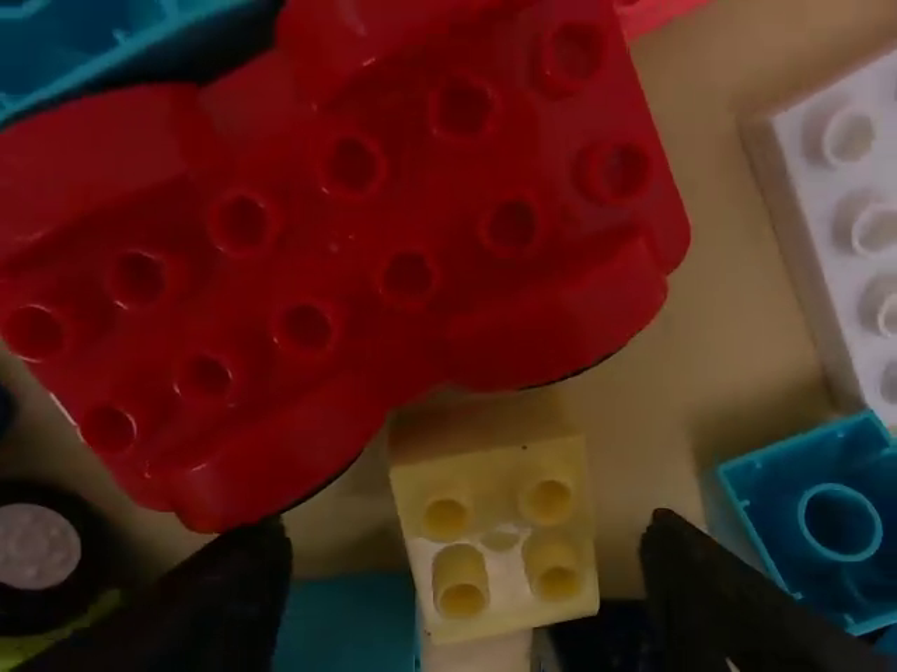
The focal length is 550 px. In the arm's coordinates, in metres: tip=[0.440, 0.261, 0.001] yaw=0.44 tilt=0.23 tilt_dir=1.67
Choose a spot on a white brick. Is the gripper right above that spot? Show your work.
White brick: at (841, 212)
Spot straight below the gripper: (463, 539)
Error right in the picture ≈ 0.067 m
Error up in the picture ≈ 0.056 m
Picture right, in the arm's axes = (cos(yaw), sin(yaw)) = (cos(0.44), sin(0.44)) = (0.905, 0.426)
Picture up, in the arm's axes = (-sin(yaw), cos(yaw)) = (-0.426, 0.905)
Move = error right · picture right + error up · picture up = 0.067 · (0.905, 0.426) + 0.056 · (-0.426, 0.905) = (0.037, 0.079) m
Goal = tip + move = (0.440, 0.261) + (0.037, 0.079) = (0.477, 0.340) m
Length of the move = √(0.037² + 0.079²) = 0.087 m
Lined up (within 0.02 m)? 0.087 ≥ 0.02, so no
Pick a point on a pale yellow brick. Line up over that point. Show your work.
Pale yellow brick: at (499, 527)
Spot straight below the gripper: (463, 539)
Error right in the picture ≈ 0.005 m
Error up in the picture ≈ 0.004 m
Picture right, in the arm's axes = (cos(yaw), sin(yaw)) = (cos(0.44), sin(0.44)) = (0.905, 0.426)
Picture up, in the arm's axes = (-sin(yaw), cos(yaw)) = (-0.426, 0.905)
Move = error right · picture right + error up · picture up = 0.005 · (0.905, 0.426) + 0.004 · (-0.426, 0.905) = (0.003, 0.006) m
Goal = tip + move = (0.440, 0.261) + (0.003, 0.006) = (0.443, 0.267) m
Length of the move = √(0.003² + 0.006²) = 0.007 m
Lined up already (within 0.02 m)? 0.007 < 0.02, so yes
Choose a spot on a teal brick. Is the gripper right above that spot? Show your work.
Teal brick: at (826, 517)
Spot straight below the gripper: (463, 539)
Error right in the picture ≈ 0.070 m
Error up in the picture ≈ -0.001 m
Picture right, in the arm's axes = (cos(yaw), sin(yaw)) = (cos(0.44), sin(0.44)) = (0.905, 0.426)
Picture up, in the arm's axes = (-sin(yaw), cos(yaw)) = (-0.426, 0.905)
Move = error right · picture right + error up · picture up = 0.070 · (0.905, 0.426) + (-0.001) · (-0.426, 0.905) = (0.064, 0.029) m
Goal = tip + move = (0.440, 0.261) + (0.064, 0.029) = (0.504, 0.290) m
Length of the move = √(0.064² + 0.029²) = 0.070 m
Lined up (within 0.02 m)? 0.070 ≥ 0.02, so no
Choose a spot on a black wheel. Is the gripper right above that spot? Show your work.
Black wheel: at (44, 550)
Spot straight below the gripper: (463, 539)
Error right in the picture ≈ -0.074 m
Error up in the picture ≈ -0.002 m
Picture right, in the arm's axes = (cos(yaw), sin(yaw)) = (cos(0.44), sin(0.44)) = (0.905, 0.426)
Picture up, in the arm's axes = (-sin(yaw), cos(yaw)) = (-0.426, 0.905)
Move = error right · picture right + error up · picture up = -0.074 · (0.905, 0.426) + (-0.002) · (-0.426, 0.905) = (-0.066, -0.033) m
Goal = tip + move = (0.440, 0.261) + (-0.066, -0.033) = (0.374, 0.228) m
Length of the move = √((-0.066)² + (-0.033)²) = 0.074 m
Lined up (within 0.02 m)? 0.074 ≥ 0.02, so no
